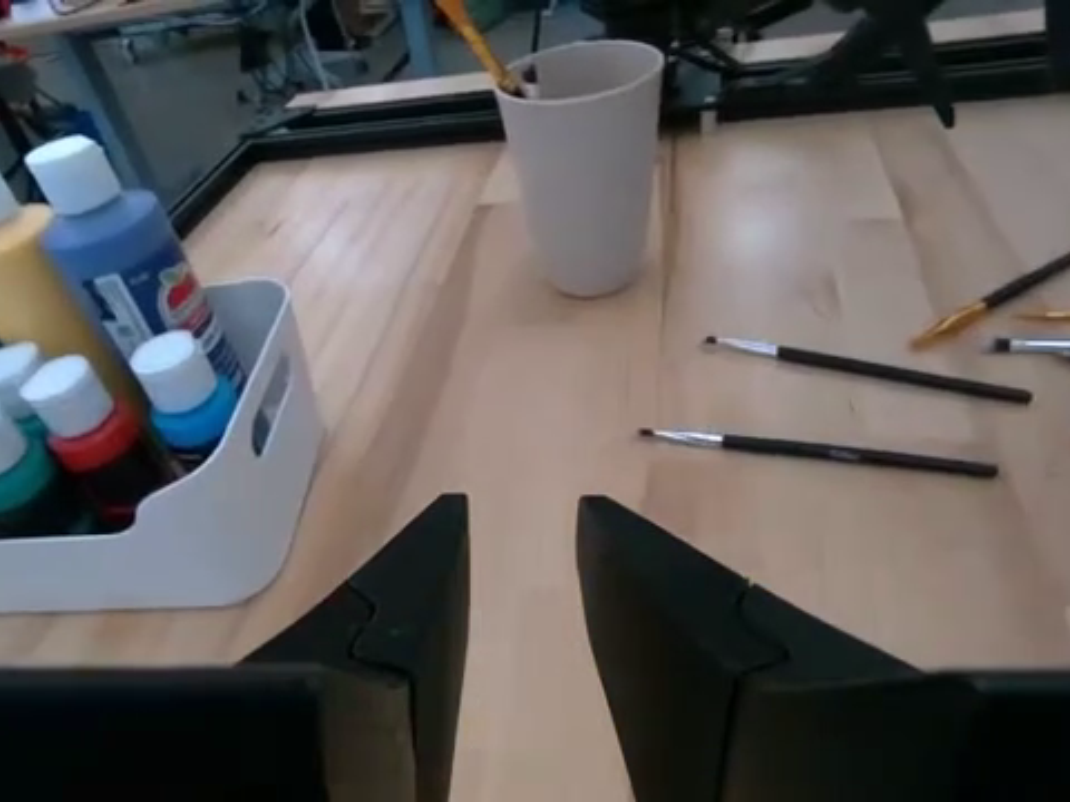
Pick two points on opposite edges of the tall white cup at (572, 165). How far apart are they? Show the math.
Actual span ≈ 7.1 cm
Edge pixels: (514, 160), (652, 172)
Span in the image = √((652 - 514)² + (172 - 160)²) = 139 px
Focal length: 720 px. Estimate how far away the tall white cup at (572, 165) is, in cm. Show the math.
Depth = focal length · actual span / span in the image = 720 · 7.1 / 139 = 36.8 cm
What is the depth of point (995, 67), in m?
0.52
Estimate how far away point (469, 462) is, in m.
0.34
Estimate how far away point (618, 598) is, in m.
0.09
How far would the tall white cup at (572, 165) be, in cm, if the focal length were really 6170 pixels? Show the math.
Depth = focal length · actual span / span in the image = 6170 · 7.1 / 139 = 315.2 cm
